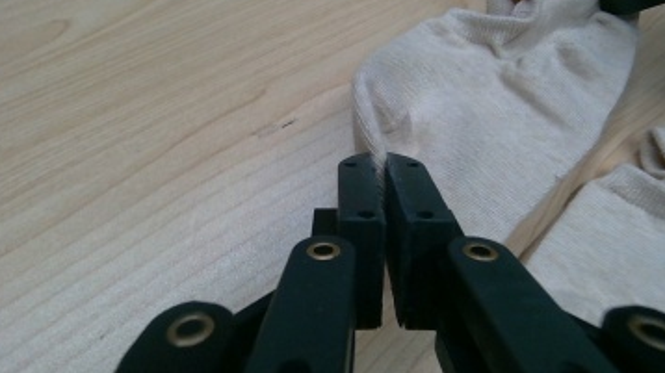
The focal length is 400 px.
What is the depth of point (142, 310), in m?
0.123
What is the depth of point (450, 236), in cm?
7.7
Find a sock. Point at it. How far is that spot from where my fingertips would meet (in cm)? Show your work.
Where the fingertips would meet: at (372, 192), depth ≈ 11.4 cm
Sock: at (487, 93), depth ≈ 16.2 cm
Forward = object depth − fingertip depth = 16.2 − 11.4 = 4.8 cm
Right of the fingertips ≈ 5.0 cm
Down from the fingertips ≈ -3.6 cm
Straight-line distance = √(forward² + right² + down²) = √(4.8² + 5.0² + (-3.6)²) = 7.8 cm
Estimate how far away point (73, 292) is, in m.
0.124
